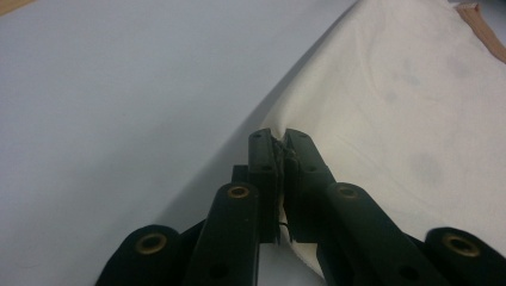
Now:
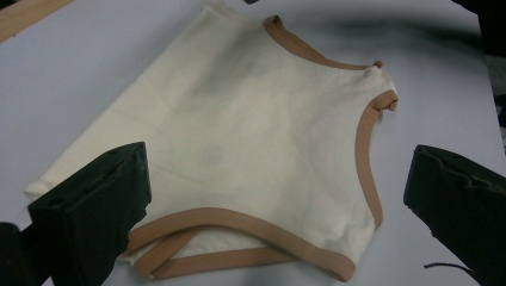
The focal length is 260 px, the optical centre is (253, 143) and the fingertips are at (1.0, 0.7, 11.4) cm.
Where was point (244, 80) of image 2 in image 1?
[446, 78]
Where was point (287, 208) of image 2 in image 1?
out of view
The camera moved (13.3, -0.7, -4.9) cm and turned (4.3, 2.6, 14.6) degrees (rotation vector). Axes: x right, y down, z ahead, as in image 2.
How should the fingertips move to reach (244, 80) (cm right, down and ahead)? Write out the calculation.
Same point in image 1: (446, 78)
Lens distortion: small
Without the rotation = (446, 78) rotated by (-4.3, -2.6, -14.6) degrees = (406, 57)
Disparity in x = 406 − 244 = 162 px
Pixels from centre = 406 − 253 = 153 px
Depth = (focal length × move right − pixels from centre × move ahead) / disparity = (260 × 13.3 − 153 × (-4.9)) / 162 = (3458 − (-749.7)) / 162 = 4207.7 / 162 = 26.0 cm
Right of the camera = (x − centre x) × depth / focal length = (244 − 253) × 26.0 / 260 = -0.9 cm
Down from the camera = (y − centre y) × depth / focal length = (80 − 143) × 26.0 / 260 = -6.3 cm
Offset = (right, down, depth) − fingertips = (-0.9, -6.3, 26.0) − (1.0, 0.7, 11.4) = (-1.9, -7.0, 14.6) cm
Between the fingers? no
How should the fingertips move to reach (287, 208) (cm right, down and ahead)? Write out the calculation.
Same point in image 1: out of view, so can't triangulate
Depth by eye ≈ 18.5 cm
Right of the camera = (x − centre x) × depth / focal length = (287 − 253) × 18.5 / 260 = 2.4 cm
Down from the camera = (y − centre y) × depth / focal length = (208 − 143) × 18.5 / 260 = 4.6 cm
Offset = (right, down, depth) − fingertips = (2.4, 4.6, 18.5) − (1.0, 0.7, 11.4) = (1.4, 3.9, 7.1) cm
Between the fingers? no
